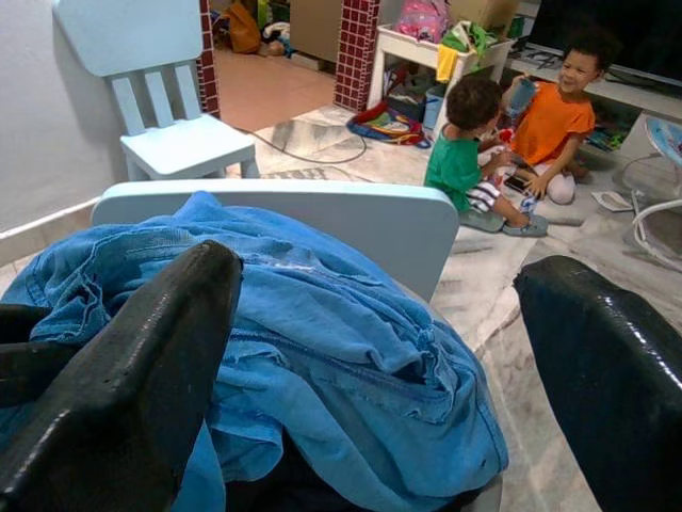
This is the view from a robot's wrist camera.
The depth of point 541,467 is 87.7 centimetres.
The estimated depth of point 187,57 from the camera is 118.6 centimetres.
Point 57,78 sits 104.9 centimetres from the camera.
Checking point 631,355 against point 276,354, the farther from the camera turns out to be point 276,354.
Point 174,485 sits 7.1 centimetres from the camera.
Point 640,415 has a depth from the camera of 6.4 centimetres.
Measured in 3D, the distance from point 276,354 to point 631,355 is 16.9 centimetres.
